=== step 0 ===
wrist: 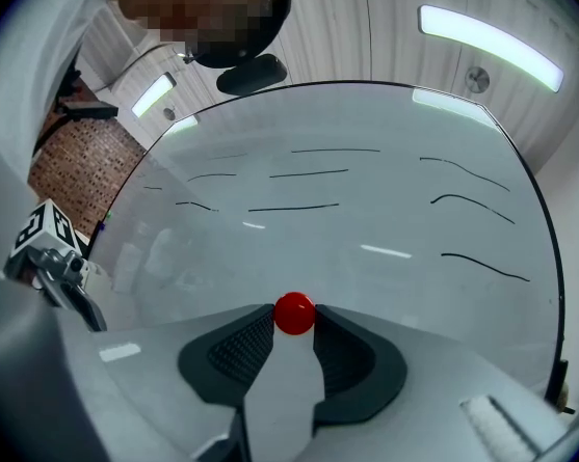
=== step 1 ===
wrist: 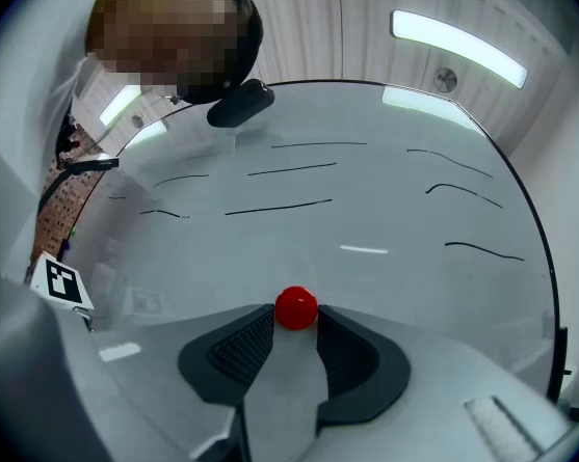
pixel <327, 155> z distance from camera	9.5 inches
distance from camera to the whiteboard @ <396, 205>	6.9 inches
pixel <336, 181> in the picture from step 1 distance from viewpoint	8.2 inches
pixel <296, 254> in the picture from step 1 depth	6.8 inches
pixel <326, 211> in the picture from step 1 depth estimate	7.4 inches
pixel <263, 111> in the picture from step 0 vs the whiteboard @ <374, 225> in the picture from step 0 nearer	the whiteboard @ <374, 225> in the picture from step 0
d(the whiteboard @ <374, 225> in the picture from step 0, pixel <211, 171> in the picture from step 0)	11.5 inches
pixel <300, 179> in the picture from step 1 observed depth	8.7 inches
